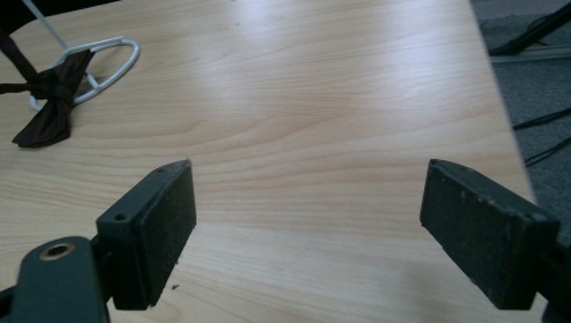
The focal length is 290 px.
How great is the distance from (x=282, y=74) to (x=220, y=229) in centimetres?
14.0

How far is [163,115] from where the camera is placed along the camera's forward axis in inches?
9.93

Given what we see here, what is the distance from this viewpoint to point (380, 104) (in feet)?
0.629

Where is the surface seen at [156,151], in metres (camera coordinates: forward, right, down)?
(0.223, -0.098, -0.007)

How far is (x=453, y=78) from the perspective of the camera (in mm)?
188

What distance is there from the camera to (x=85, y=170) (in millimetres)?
232

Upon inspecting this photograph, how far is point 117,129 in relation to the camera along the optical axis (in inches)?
10.08

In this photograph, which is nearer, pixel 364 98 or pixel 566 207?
pixel 364 98

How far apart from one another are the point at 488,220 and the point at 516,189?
0.279 ft

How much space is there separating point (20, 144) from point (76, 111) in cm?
5.6

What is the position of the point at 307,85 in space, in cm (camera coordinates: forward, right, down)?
(22.5, 1.7, -5.8)

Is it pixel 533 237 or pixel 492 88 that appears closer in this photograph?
pixel 533 237

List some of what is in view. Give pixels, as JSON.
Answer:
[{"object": "bow tie", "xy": [55, 109]}]

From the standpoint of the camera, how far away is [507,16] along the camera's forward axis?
1222mm

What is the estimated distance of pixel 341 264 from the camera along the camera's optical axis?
5.27 inches

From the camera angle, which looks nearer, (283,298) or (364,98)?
(283,298)

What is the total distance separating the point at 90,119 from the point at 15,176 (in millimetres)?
77

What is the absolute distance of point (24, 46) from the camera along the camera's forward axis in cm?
51.1
